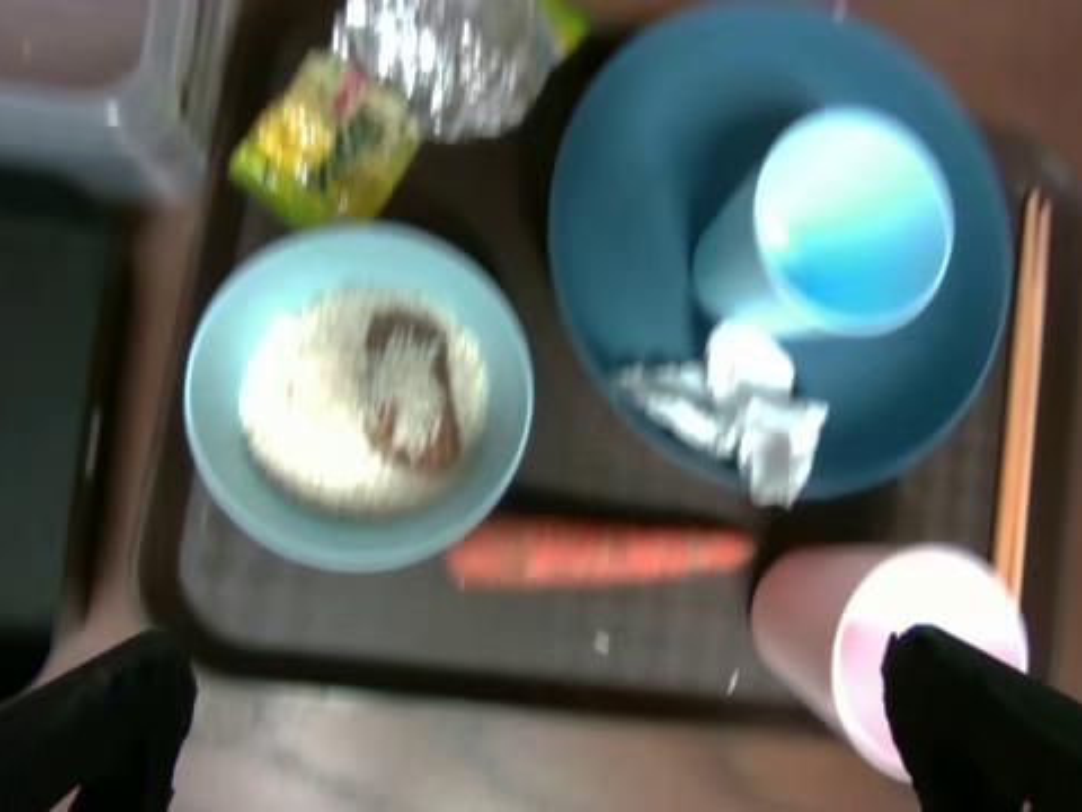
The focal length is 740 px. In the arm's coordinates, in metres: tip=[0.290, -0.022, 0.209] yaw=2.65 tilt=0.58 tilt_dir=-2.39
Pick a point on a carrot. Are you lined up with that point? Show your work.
Carrot: pixel (524, 553)
Spot straight below the gripper: (439, 544)
Offset right in the image: about 0.035 m
Offset up in the image: about -0.005 m
Image right, in the arm's axes = (cos(yaw), sin(yaw)) = (cos(2.65), sin(2.65)) = (-0.882, 0.472)
Image up, in the arm's axes = (-sin(yaw), cos(yaw)) = (-0.472, -0.882)
Move = offset right * image right + offset up * image up = 0.035 * (-0.882, 0.472) + (-0.005) * (-0.472, -0.882) = (-0.029, 0.021) m
Target = tip + move = (0.290, -0.022) + (-0.029, 0.021) = (0.261, -0.001) m
Distance to move = sqrt((-0.029)^2 + 0.021^2) = 0.036 m
Lined up (within 0.02 m)? 0.036 >= 0.02, so no
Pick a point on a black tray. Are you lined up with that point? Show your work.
Black tray: pixel (273, 619)
Spot straight below the gripper: (439, 544)
Offset right in the image: about -0.061 m
Offset up in the image: about -0.034 m
Image right, in the arm's axes = (cos(yaw), sin(yaw)) = (cos(2.65), sin(2.65)) = (-0.882, 0.472)
Image up, in the arm's axes = (-sin(yaw), cos(yaw)) = (-0.472, -0.882)
Move = offset right * image right + offset up * image up = -0.061 * (-0.882, 0.472) + (-0.034) * (-0.472, -0.882) = (0.070, 0.001) m
Target = tip + move = (0.290, -0.022) + (0.070, 0.001) = (0.360, -0.021) m
Distance to move = sqrt(0.070^2 + 0.001^2) = 0.070 m
Lined up (within 0.02 m)? 0.070 >= 0.02, so no
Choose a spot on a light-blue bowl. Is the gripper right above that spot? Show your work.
Light-blue bowl: pixel (373, 256)
Spot straight below the gripper: (439, 544)
Offset right in the image: about -0.025 m
Offset up in the image: about 0.107 m
Image right, in the arm's axes = (cos(yaw), sin(yaw)) = (cos(2.65), sin(2.65)) = (-0.882, 0.472)
Image up, in the arm's axes = (-sin(yaw), cos(yaw)) = (-0.472, -0.882)
Move = offset right * image right + offset up * image up = -0.025 * (-0.882, 0.472) + 0.107 * (-0.472, -0.882) = (-0.028, -0.106) m
Target = tip + move = (0.290, -0.022) + (-0.028, -0.106) = (0.262, -0.128) m
Distance to move = sqrt((-0.028)^2 + (-0.106)^2) = 0.110 m
Lined up (within 0.02 m)? 0.110 >= 0.02, so no
